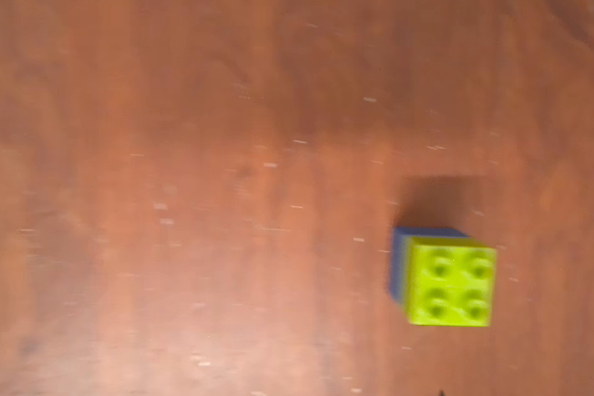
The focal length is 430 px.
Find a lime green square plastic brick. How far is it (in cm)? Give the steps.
Pixel: (450, 264)
Edge pixels: (407, 279), (493, 284)
Size in the image = sqrt((493 - 407)^2 + (284 - 279)^2) = 86 px
Actual size: about 3.5 cm
Distance = focal length * actual size / size in the image = 430 * 3.5 / 86 = 17.5 cm
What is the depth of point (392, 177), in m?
0.206
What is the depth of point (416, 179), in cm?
20.7
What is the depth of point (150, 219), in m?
0.202
